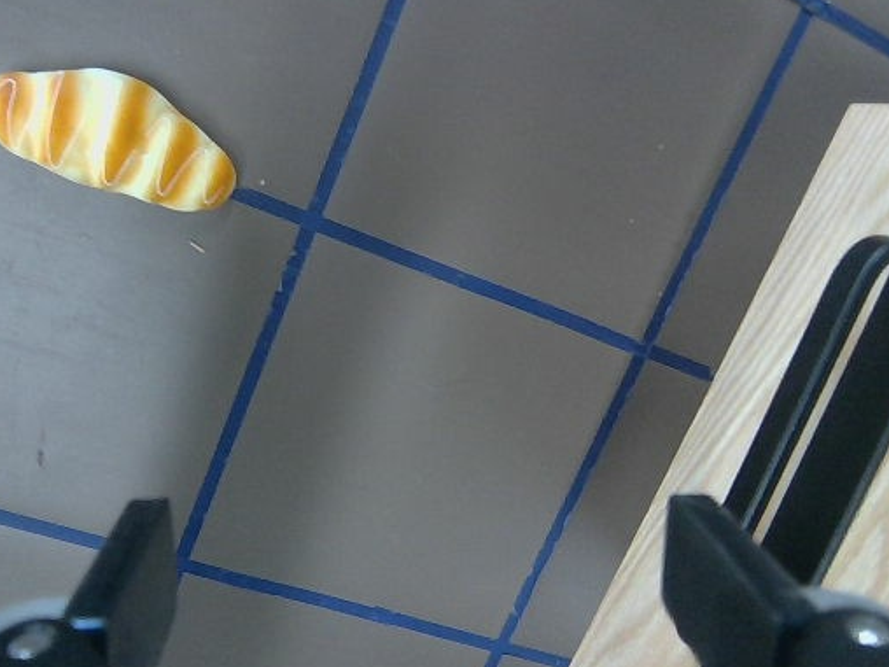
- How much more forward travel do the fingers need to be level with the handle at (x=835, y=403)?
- 14.1 centimeters in the pointing direction.
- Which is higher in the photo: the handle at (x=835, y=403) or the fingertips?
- In the photo, the handle at (x=835, y=403) appears higher than the fingertips.
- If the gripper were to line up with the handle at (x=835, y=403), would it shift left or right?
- right
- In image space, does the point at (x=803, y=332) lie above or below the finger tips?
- The point at (x=803, y=332) appears above the finger tips in the shot.
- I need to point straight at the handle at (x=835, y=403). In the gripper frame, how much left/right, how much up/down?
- The gripper should go 16.0 centimeters to the right and 2.3 centimeters down.
